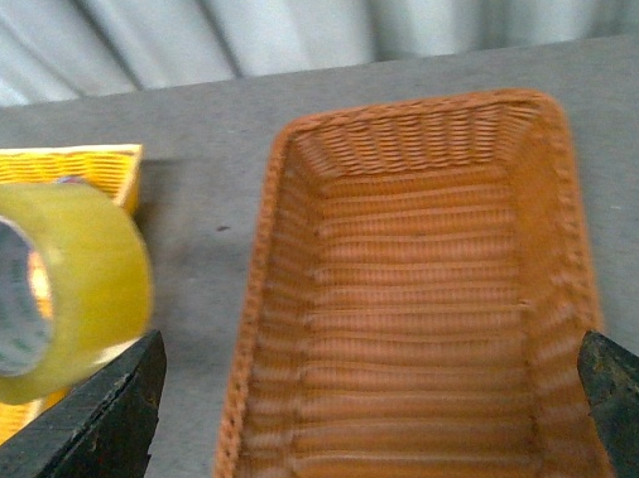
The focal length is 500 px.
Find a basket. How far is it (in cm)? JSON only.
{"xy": [406, 392], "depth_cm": 36.8}
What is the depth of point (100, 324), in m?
0.253
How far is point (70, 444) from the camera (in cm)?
6.7
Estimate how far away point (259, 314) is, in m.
0.376
